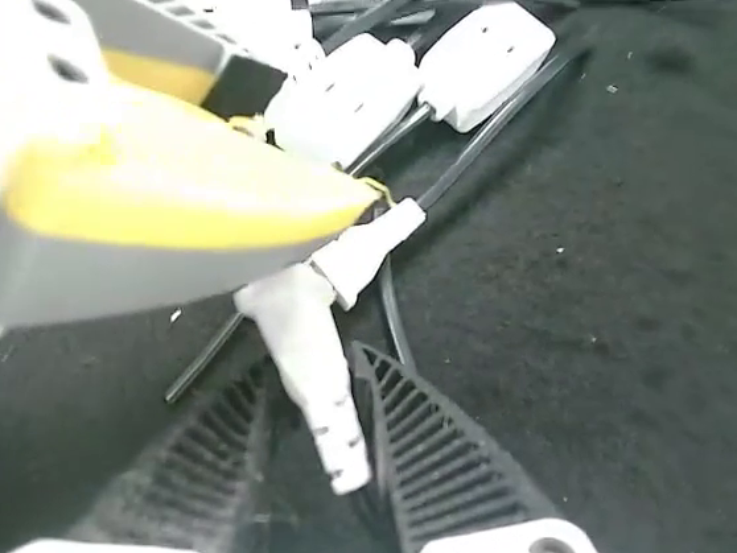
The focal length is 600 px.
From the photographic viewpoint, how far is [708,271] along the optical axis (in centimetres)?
21.5

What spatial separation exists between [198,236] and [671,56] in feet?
0.830

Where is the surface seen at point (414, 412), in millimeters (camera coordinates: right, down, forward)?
(8, 24, 108)

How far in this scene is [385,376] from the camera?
12.0 centimetres

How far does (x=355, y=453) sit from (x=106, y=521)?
4.6cm

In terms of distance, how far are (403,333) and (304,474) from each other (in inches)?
2.04

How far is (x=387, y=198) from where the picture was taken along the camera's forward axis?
204mm

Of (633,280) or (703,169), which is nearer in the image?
(633,280)

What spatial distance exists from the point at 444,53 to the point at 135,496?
0.176 metres

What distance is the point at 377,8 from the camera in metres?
0.215

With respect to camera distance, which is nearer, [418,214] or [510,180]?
[418,214]

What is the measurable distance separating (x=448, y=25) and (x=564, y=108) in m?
0.055

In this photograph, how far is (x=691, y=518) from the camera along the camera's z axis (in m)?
0.178

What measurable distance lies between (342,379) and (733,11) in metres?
0.272

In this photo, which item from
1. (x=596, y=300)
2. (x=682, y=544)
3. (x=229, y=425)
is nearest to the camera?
(x=229, y=425)

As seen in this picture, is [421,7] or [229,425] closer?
[229,425]

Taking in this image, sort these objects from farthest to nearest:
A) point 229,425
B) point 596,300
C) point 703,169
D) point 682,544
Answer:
point 703,169, point 596,300, point 682,544, point 229,425

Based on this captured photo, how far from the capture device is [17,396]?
165 millimetres

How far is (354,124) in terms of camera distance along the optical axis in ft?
0.621

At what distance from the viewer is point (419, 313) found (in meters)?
0.192

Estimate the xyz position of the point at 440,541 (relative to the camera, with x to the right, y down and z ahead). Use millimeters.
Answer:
(9, 35, 78)

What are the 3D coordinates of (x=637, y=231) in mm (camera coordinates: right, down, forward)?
(97, -16, 217)

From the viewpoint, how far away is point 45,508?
15.5 cm
